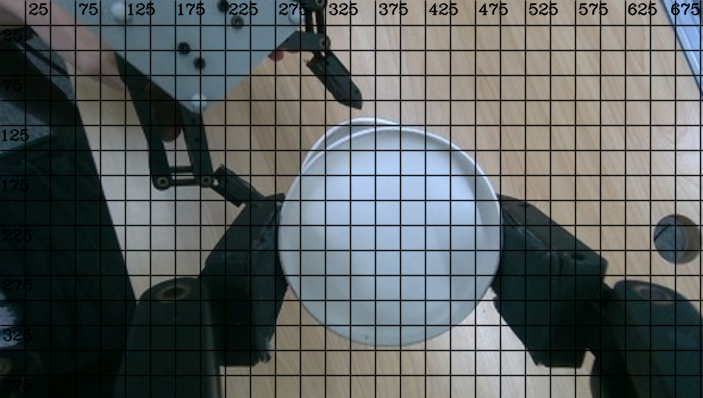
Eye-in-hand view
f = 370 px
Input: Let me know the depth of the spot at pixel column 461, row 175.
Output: I'd say 8.9 centimeters.
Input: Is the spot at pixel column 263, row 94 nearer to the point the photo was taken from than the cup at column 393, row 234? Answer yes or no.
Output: no
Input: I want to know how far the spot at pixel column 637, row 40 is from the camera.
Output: It's roughly 37.4 centimeters from the lens.
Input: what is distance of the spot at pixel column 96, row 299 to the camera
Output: About 39.2 centimeters from the camera.
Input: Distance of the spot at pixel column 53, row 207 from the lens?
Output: Roughly 40.2 centimeters.
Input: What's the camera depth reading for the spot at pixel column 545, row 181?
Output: It's roughly 36.0 centimeters from the lens.
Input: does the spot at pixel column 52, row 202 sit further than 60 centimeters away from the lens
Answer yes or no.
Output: no
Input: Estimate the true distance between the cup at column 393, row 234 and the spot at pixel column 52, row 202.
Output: roughly 46.2 centimeters
